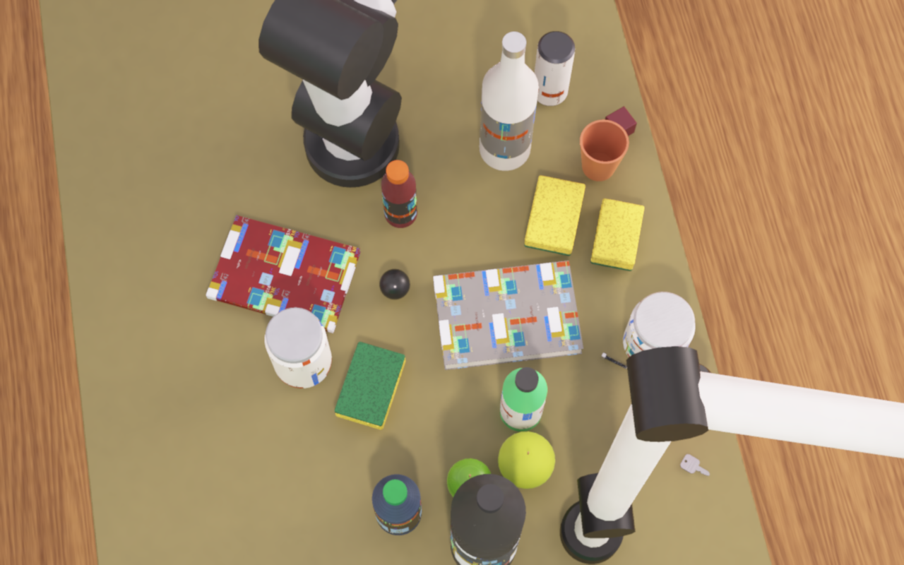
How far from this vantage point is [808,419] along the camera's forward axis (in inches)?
45.71

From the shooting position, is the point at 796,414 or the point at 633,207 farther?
the point at 633,207

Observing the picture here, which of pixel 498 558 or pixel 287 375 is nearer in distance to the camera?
pixel 498 558

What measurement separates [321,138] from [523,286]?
368 mm

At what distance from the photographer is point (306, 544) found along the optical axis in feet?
5.868

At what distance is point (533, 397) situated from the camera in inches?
67.99

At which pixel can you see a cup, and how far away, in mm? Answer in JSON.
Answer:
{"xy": [602, 149], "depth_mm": 1981}

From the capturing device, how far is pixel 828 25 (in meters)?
3.047

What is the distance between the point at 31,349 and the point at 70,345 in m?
0.080

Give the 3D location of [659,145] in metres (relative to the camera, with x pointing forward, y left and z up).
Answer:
(2.939, -0.454, 0.298)

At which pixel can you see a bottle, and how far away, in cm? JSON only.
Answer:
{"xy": [397, 504], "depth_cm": 168.0}

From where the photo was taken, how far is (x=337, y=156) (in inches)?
76.65

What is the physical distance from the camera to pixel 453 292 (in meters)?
1.890

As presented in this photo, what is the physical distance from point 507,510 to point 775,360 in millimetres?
1380

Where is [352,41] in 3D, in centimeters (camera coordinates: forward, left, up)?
(160.7, 11.8, 28.8)

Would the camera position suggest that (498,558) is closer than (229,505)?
Yes

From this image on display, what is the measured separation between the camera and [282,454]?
1832 millimetres

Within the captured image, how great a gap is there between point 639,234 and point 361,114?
0.432 m

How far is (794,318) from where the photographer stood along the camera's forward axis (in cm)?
280.0
